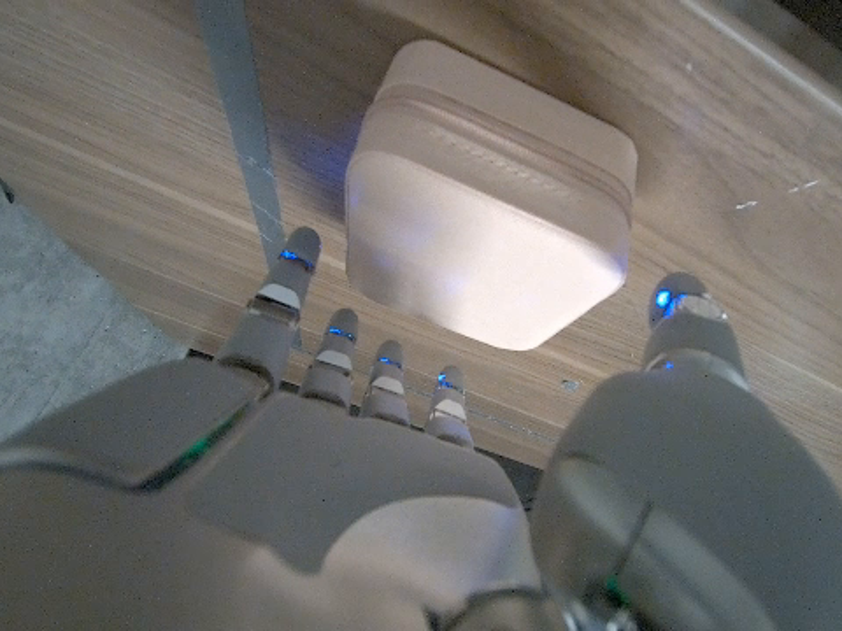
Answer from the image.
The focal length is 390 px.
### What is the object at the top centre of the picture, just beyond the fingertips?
It is a pale, rounded case with a seam running around it.

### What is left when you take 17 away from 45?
Taking 17 away from 45 leaves 28.

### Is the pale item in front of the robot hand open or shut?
It is shut.

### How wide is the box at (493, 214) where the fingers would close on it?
0.089 m.

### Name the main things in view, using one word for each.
Case, hand, table, tape, floor

